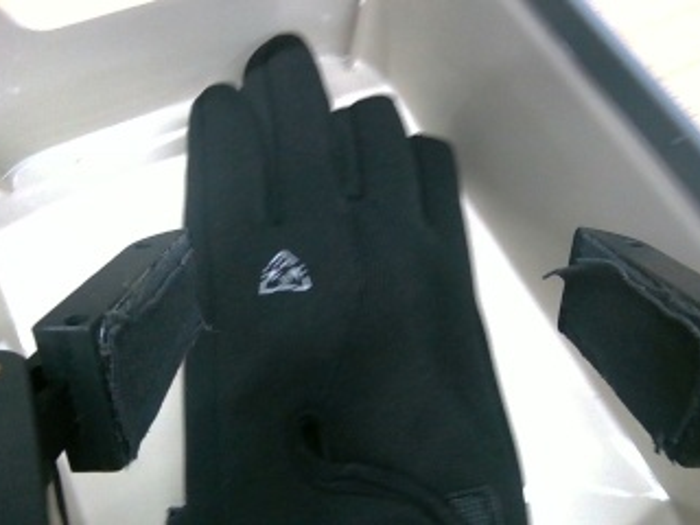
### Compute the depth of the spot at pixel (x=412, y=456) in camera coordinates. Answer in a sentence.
From the lens, the spot at pixel (x=412, y=456) is about 142 millimetres away.

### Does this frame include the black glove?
Yes

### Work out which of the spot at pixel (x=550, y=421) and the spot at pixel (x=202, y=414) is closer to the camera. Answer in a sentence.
Weighing the spot at pixel (x=550, y=421) against the spot at pixel (x=202, y=414) for camera distance, the nearer is the spot at pixel (x=202, y=414).

